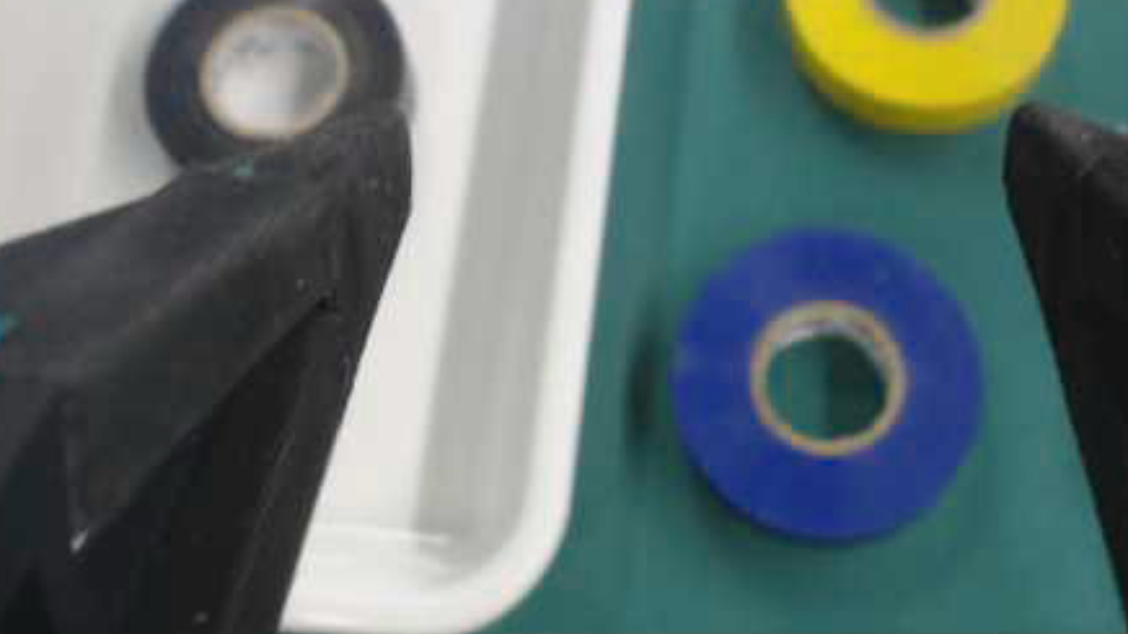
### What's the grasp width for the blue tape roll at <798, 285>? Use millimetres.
73

